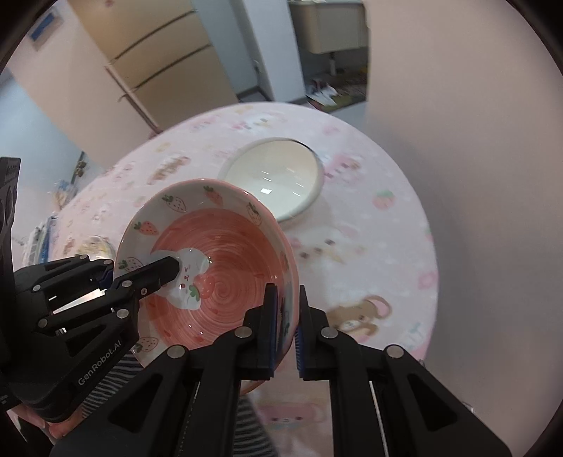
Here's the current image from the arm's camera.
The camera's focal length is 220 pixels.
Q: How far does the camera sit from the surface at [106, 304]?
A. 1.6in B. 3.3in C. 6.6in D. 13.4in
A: B.
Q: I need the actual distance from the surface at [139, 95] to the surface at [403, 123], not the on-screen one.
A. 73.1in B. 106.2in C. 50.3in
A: C.
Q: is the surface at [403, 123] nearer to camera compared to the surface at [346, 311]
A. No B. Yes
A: A.
